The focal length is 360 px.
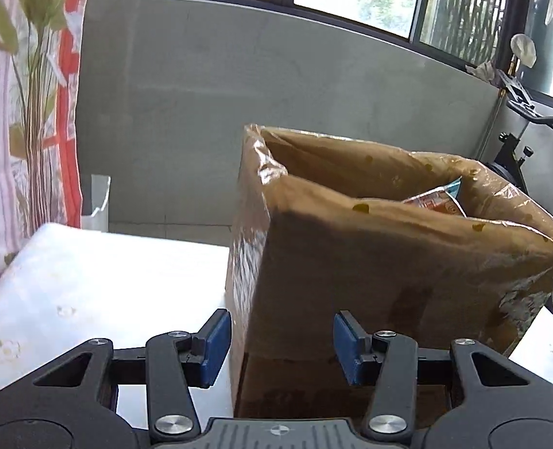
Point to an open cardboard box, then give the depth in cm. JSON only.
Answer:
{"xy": [385, 254], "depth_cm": 21.8}

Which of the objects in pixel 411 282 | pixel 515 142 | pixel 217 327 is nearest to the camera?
pixel 217 327

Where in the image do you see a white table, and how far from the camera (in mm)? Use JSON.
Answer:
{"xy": [94, 283], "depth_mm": 424}

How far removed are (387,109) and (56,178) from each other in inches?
58.31

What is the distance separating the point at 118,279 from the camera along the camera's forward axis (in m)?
0.444

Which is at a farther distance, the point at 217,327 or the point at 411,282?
the point at 411,282

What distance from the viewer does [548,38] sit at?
149.7 cm

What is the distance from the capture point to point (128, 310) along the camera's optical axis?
396mm

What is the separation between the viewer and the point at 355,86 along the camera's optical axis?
60.71 inches

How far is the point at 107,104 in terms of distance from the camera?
1288 millimetres

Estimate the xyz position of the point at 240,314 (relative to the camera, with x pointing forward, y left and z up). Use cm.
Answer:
(28.0, 2.9, -7.1)

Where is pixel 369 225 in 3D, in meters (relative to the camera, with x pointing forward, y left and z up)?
(0.207, -0.054, 0.000)

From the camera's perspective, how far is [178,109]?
138.9 cm

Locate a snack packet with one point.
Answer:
(435, 201)

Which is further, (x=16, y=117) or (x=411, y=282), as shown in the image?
(x=16, y=117)

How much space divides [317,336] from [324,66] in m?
1.444

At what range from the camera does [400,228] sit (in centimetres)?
21.0

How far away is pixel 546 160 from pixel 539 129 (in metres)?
0.176

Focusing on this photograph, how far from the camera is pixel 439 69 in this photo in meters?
1.605

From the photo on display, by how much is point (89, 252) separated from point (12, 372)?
0.791ft
